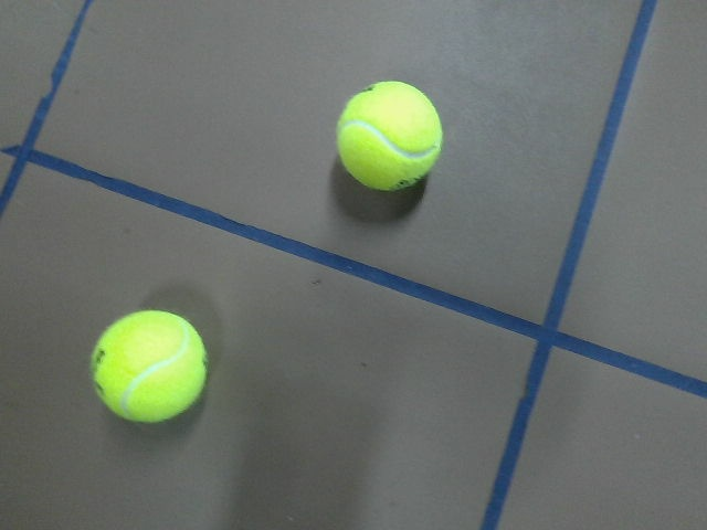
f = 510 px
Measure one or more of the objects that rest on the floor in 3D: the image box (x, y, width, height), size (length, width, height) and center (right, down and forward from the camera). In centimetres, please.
- yellow tennis ball: [91, 310, 117, 113]; [6.2, 5.9, 6.8]; [-11.8, 6.2, 32.0] cm
- yellow tennis ball: [337, 81, 106, 110]; [6.0, 5.8, 6.8]; [2.4, -7.4, 32.4] cm

